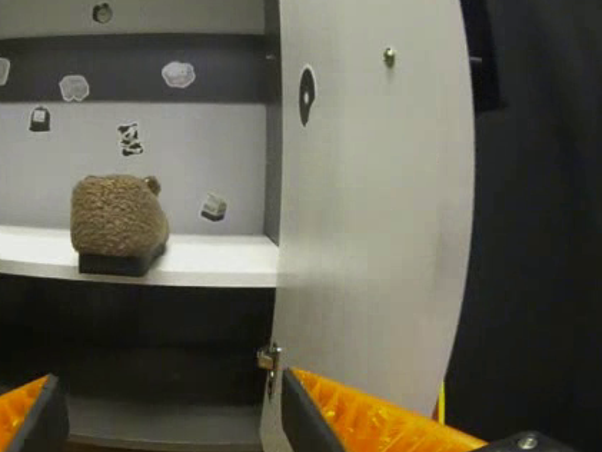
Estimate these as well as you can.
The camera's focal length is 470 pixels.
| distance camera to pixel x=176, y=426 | 423 mm |
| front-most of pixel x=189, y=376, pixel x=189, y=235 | Pixel x=189, y=376 |
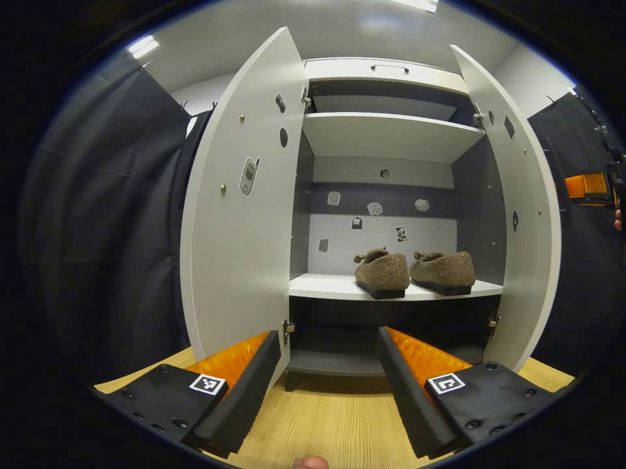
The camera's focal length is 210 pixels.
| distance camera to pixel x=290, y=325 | 381 mm |
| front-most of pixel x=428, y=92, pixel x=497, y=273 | Pixel x=497, y=273 |
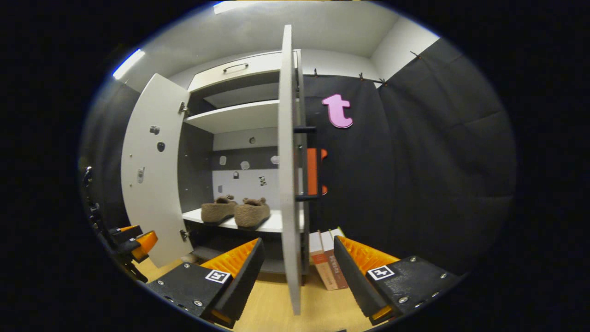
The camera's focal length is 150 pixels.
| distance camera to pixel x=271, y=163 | 731 mm |
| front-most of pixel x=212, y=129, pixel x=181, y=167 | Pixel x=181, y=167 |
